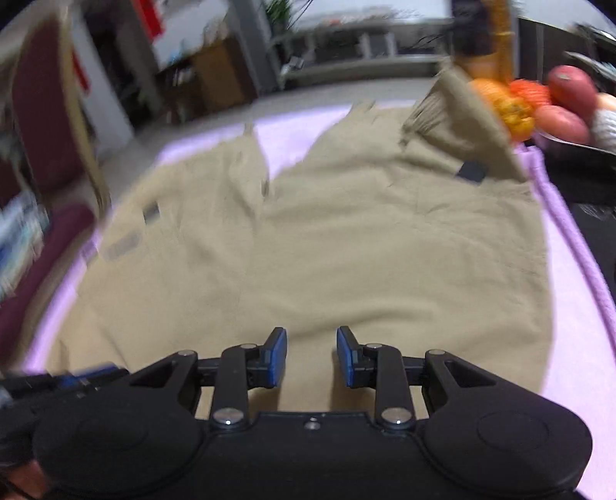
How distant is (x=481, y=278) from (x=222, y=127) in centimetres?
197.9

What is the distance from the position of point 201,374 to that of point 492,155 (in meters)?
0.283

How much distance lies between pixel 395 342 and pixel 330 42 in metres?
2.246

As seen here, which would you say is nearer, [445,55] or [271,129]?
[271,129]

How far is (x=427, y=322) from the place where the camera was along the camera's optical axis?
0.543 ft

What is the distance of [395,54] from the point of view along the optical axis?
1.536m

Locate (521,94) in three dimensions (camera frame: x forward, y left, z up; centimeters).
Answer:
(25.8, -28.1, 23.4)

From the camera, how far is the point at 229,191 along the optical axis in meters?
0.310

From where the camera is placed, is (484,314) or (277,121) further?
(277,121)

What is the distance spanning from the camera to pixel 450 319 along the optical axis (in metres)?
0.162

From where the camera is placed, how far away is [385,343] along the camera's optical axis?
16.5 cm

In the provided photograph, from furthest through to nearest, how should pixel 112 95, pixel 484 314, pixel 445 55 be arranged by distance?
pixel 112 95, pixel 445 55, pixel 484 314

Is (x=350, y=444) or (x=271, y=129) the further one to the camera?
(x=271, y=129)

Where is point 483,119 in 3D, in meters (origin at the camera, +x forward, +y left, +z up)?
(0.214, -0.162, 0.141)

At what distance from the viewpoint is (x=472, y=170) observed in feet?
0.780

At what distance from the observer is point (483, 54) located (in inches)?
9.07

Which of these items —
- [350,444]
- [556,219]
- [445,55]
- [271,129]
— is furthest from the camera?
[445,55]

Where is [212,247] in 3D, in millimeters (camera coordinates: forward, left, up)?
(250, 92, 18)

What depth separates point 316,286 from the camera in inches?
8.10

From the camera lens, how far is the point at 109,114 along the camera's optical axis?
95.13 inches

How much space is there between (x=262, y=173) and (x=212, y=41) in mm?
2109

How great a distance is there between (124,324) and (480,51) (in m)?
0.490

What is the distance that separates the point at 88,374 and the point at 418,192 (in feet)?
1.002
